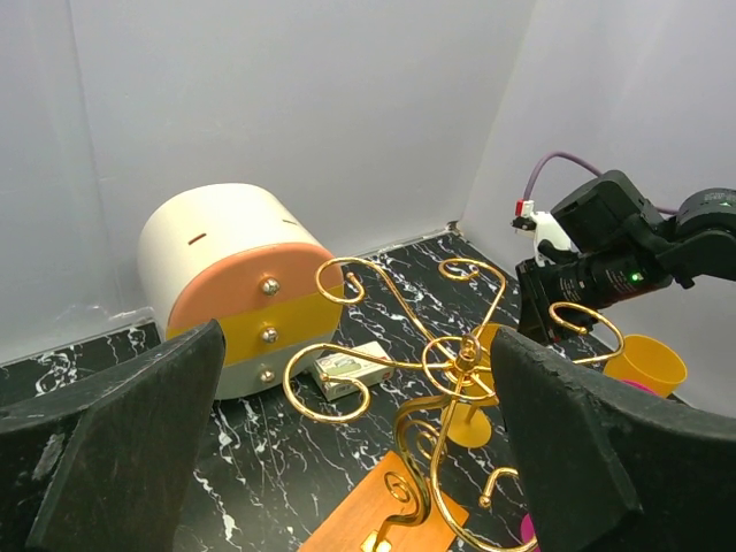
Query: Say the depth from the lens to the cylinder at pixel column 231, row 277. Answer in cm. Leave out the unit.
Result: 48.0
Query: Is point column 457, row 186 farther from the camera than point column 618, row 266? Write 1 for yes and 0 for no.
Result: 1
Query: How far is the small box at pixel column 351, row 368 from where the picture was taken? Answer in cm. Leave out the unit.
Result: 65.5
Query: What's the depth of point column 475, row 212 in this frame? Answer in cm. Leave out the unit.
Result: 109.0
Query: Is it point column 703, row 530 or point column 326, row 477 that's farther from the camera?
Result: point column 326, row 477
